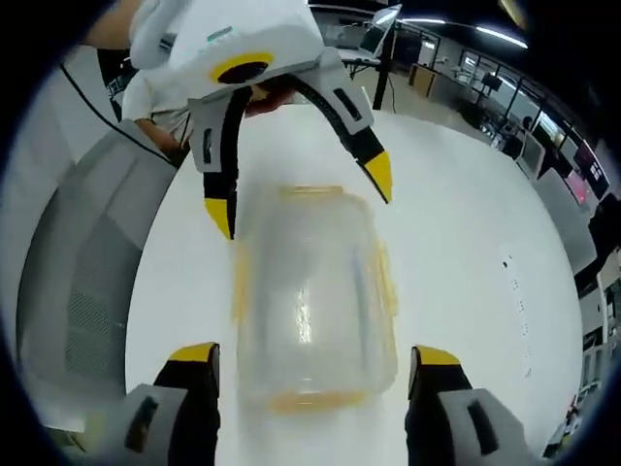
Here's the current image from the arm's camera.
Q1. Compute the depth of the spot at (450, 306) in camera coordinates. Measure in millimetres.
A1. Approximately 204 millimetres

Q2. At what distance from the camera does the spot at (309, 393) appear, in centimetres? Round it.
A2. Approximately 16 centimetres

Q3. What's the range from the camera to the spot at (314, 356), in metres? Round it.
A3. Approximately 0.18 metres

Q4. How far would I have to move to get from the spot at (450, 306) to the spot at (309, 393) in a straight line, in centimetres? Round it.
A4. Approximately 19 centimetres

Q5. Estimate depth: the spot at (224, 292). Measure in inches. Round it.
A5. Approximately 8 inches

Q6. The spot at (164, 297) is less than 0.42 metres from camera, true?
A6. Yes

